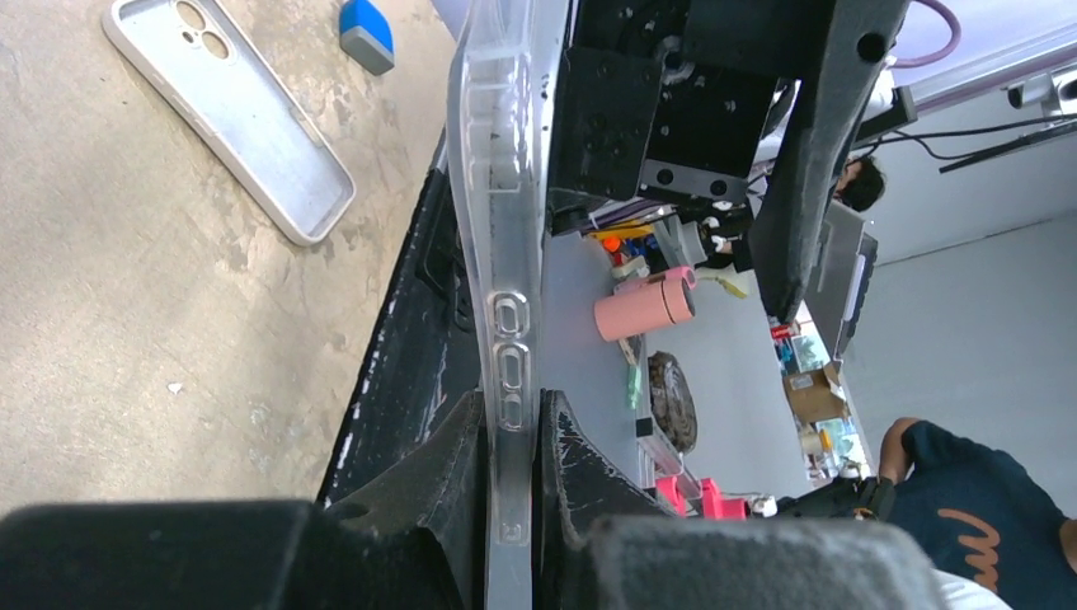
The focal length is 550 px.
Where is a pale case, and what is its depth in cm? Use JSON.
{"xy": [235, 115], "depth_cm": 31.8}
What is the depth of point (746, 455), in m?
2.661
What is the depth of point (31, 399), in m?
0.203
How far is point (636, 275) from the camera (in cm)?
98.2
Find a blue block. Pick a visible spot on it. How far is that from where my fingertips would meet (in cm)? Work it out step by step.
Where the fingertips would meet: pixel (518, 402), depth ≈ 14.8 cm
Blue block: pixel (367, 34), depth ≈ 43.9 cm
Forward = object depth - fingertip depth = 43.9 - 14.8 = 29.1 cm
Right of the fingertips ≈ -13.7 cm
Down from the fingertips ≈ -24.8 cm
Total distance = √(forward² + right² + down²) = √(29.1² + (-13.7)² + (-24.8)²) = 40.6 cm
